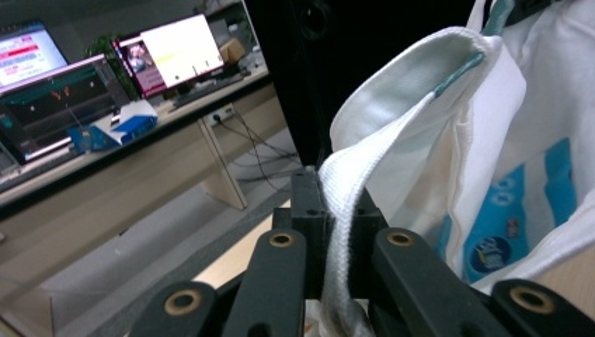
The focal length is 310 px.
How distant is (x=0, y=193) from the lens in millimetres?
1192

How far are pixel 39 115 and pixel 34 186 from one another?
541 millimetres

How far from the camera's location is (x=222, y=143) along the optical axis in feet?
5.997

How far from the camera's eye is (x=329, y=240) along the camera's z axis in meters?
0.083

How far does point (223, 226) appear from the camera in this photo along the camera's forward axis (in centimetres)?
191.4

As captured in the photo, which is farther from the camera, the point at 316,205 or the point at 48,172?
the point at 48,172

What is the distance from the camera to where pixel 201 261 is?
1684 millimetres

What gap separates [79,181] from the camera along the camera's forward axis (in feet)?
4.288

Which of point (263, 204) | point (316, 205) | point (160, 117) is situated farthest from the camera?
point (263, 204)

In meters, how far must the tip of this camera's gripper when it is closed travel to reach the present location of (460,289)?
0.063

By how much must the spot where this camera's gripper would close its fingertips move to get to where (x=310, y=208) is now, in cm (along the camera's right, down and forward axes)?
(-0.6, 0.4, -2.9)

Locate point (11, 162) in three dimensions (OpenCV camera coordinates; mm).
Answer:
(-1413, -32, 1495)

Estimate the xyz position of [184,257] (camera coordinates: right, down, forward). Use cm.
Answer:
(-65.5, 51.4, 175.8)

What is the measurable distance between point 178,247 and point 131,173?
0.603m

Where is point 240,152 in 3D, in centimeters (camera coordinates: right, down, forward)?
(-36.2, -10.4, 193.9)

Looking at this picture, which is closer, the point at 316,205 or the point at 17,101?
the point at 316,205

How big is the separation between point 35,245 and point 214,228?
2.882 ft

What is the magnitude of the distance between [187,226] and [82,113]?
2.967 feet

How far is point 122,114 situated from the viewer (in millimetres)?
1541

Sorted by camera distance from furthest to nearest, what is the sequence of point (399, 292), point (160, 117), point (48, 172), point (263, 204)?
point (263, 204), point (160, 117), point (48, 172), point (399, 292)

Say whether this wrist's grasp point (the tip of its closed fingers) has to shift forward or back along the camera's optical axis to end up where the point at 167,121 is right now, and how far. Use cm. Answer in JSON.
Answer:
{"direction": "forward", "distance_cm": 139.1}

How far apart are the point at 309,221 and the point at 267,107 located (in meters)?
1.999

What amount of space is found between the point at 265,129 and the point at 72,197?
3.721ft

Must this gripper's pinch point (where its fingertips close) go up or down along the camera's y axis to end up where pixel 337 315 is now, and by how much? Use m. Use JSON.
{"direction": "down", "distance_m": 0.032}

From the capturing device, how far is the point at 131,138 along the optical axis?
1350 millimetres

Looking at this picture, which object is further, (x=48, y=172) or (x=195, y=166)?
(x=195, y=166)

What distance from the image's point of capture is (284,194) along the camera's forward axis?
6.633 ft
